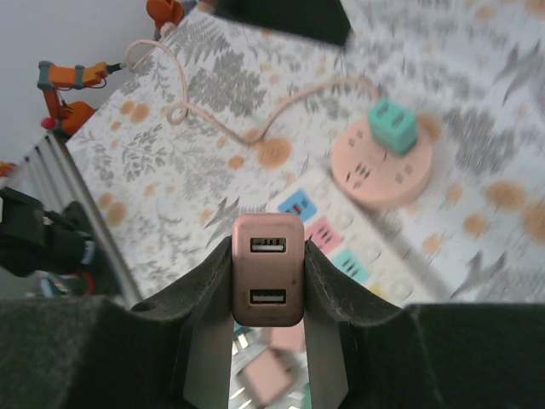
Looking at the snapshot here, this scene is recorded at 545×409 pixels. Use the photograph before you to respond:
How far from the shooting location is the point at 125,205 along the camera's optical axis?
50.9 centimetres

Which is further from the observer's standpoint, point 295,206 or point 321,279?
point 295,206

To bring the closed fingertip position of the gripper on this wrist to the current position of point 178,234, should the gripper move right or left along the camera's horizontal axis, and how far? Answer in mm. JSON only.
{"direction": "left", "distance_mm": 127}

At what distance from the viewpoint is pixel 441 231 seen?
12.74 inches

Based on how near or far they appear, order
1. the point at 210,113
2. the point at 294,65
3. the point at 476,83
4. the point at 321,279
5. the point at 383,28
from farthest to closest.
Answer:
1. the point at 210,113
2. the point at 294,65
3. the point at 383,28
4. the point at 476,83
5. the point at 321,279

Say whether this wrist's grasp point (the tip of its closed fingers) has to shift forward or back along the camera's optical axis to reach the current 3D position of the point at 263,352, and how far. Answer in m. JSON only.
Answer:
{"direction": "forward", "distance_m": 0.177}

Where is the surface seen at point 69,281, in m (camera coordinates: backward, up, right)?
(-0.482, -0.114, -0.297)

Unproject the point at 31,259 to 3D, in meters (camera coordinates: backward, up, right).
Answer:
(-0.409, -0.069, -0.300)

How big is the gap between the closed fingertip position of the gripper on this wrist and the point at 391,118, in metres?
0.211

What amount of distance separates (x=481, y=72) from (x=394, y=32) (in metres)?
0.121

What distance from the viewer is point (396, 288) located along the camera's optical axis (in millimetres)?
294

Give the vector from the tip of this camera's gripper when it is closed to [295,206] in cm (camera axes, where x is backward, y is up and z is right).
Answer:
(-21.1, 1.5, 2.5)

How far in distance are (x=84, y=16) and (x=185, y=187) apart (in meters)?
0.388

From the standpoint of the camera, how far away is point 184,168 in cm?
48.7

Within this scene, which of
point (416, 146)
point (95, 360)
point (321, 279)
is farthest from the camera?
point (416, 146)

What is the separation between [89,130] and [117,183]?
16.0 centimetres

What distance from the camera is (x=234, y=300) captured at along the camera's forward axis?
0.080 meters

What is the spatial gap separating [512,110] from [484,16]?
0.130m

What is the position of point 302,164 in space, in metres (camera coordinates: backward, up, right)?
(-0.411, 0.048, 0.035)

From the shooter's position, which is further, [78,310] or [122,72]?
[122,72]

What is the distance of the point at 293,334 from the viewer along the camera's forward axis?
71mm

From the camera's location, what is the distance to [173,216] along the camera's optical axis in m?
0.464

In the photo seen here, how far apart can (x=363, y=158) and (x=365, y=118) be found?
49 millimetres

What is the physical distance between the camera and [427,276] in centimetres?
31.5

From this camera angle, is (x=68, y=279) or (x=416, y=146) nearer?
(x=416, y=146)

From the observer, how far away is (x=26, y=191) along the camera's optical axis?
2.059ft

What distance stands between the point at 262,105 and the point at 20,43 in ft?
1.431
